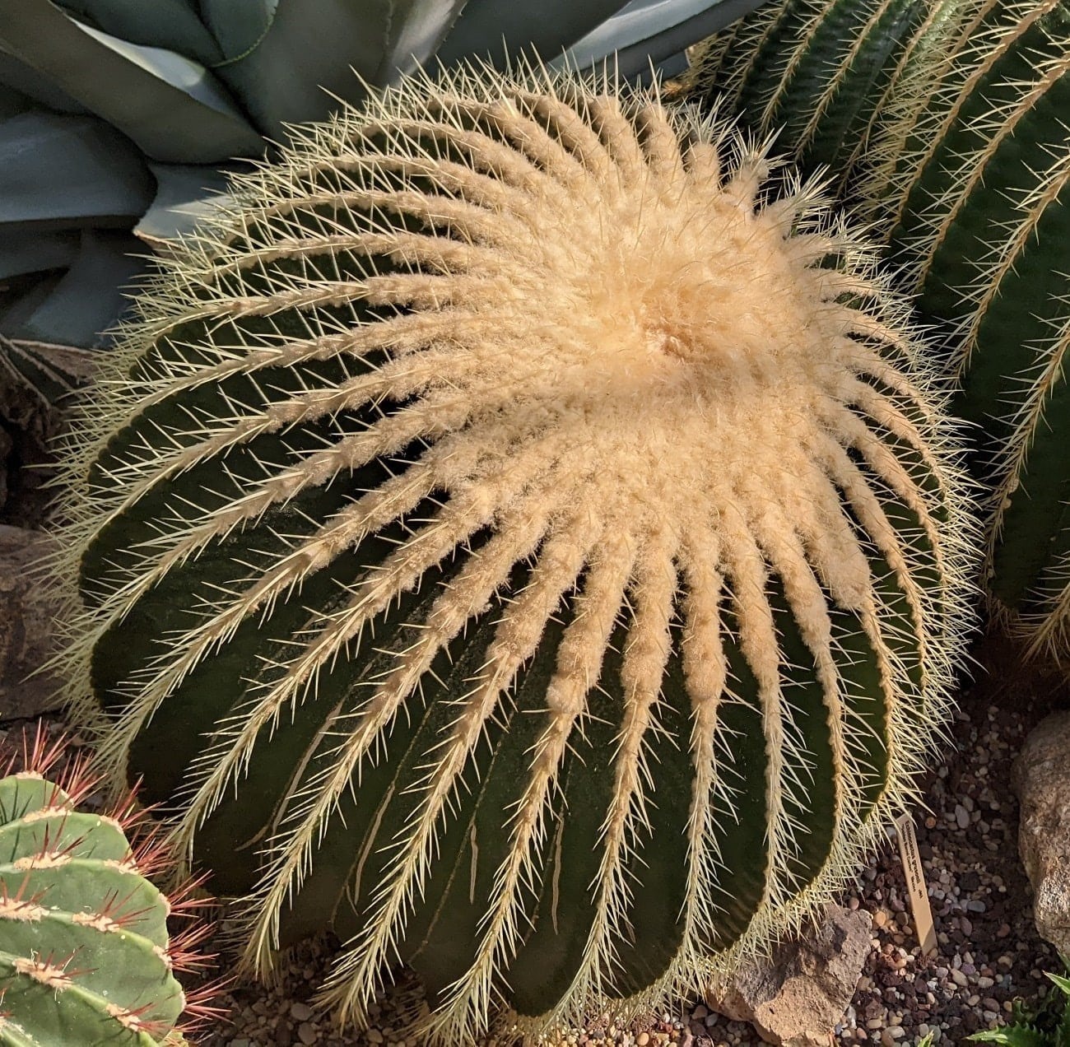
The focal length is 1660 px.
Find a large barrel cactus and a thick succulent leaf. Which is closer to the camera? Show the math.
Large barrel cactus: pixel (519, 551), depth ~ 92.5 cm
Thick succulent leaf: pixel (182, 202), depth ~ 121.3 cm
Depths: 92.5 < 121.3
Answer: large barrel cactus
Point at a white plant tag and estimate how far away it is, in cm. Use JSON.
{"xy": [916, 882], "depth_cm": 123.0}
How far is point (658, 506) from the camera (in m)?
0.941
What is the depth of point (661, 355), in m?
0.970
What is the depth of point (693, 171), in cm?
108.1
